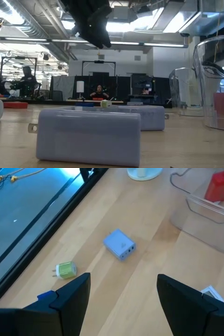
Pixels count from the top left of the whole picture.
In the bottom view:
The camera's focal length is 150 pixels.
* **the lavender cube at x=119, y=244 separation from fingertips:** 8.2 inches
